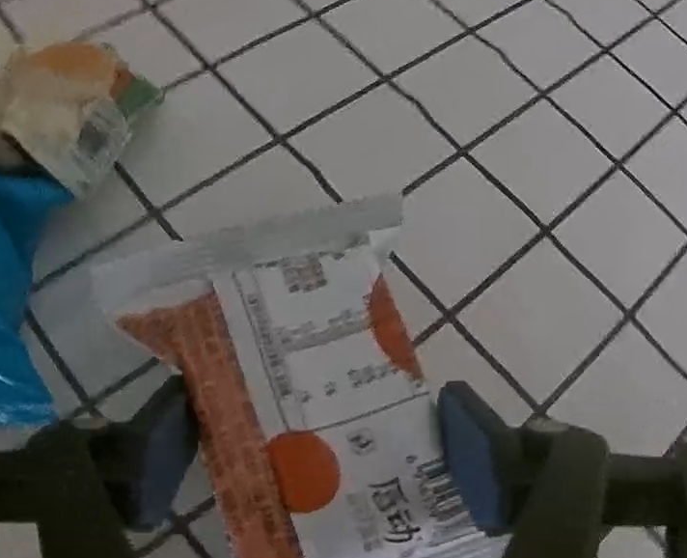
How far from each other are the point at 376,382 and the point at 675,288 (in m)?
0.132

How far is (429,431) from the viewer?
0.130 m

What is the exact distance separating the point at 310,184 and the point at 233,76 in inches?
1.87

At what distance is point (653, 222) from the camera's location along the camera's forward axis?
0.226 metres

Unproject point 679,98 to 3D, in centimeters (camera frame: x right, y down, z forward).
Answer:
(13.5, -7.0, 25.8)

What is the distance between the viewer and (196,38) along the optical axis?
0.229 m

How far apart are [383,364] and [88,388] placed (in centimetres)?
8.0

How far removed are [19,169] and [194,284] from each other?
66 millimetres

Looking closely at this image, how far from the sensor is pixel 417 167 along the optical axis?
21.9cm

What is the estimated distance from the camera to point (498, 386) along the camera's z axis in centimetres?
19.0

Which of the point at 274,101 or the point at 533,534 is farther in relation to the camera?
the point at 274,101

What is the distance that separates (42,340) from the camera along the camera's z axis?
174 mm

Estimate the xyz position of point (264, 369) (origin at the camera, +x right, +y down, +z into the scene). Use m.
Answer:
(-0.015, 0.017, 0.133)

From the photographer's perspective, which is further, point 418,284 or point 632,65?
point 632,65

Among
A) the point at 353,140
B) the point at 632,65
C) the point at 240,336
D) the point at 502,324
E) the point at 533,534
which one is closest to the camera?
the point at 533,534

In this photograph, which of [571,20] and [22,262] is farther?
[571,20]

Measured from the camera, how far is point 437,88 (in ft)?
0.774

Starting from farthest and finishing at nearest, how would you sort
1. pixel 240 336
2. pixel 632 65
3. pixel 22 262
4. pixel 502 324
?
pixel 632 65 → pixel 502 324 → pixel 22 262 → pixel 240 336

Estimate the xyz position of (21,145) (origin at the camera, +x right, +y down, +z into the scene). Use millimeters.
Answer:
(-79, -32, 162)

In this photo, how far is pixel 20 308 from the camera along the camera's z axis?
15.9 cm

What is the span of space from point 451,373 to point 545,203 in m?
0.068

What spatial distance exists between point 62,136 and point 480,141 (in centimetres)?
13.0

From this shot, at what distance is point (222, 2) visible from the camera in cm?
23.8
